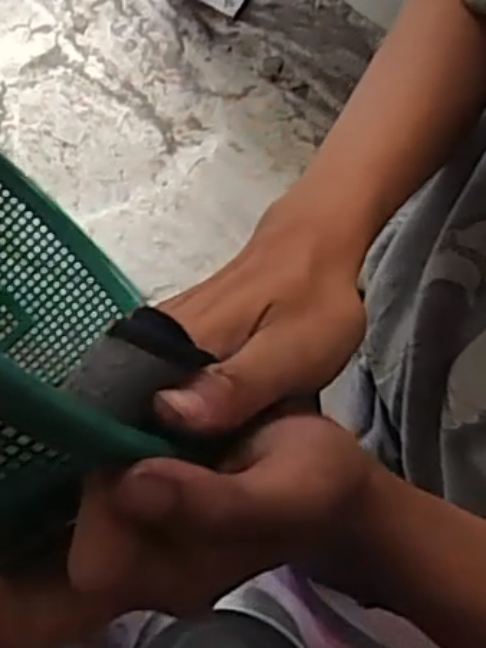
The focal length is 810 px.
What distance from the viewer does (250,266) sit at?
0.328m

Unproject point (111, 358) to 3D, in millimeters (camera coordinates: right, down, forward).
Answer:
(-42, 10, 250)

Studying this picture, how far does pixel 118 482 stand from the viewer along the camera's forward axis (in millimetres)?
222

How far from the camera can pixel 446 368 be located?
46.9cm

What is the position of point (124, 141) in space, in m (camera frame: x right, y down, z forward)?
(-0.235, -0.359, 1.545)

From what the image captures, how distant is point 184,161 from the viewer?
1.540 metres

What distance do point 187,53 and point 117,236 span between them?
41.1 cm

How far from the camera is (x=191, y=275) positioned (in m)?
1.516

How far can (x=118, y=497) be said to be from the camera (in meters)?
0.223

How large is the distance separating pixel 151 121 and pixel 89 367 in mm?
1376

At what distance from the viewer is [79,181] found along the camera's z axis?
4.990 ft

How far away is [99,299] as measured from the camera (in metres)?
0.408

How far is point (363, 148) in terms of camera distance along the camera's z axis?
37.0cm

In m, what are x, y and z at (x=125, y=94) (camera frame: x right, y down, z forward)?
(-0.234, -0.458, 1.558)

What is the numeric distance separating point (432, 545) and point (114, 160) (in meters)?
1.303
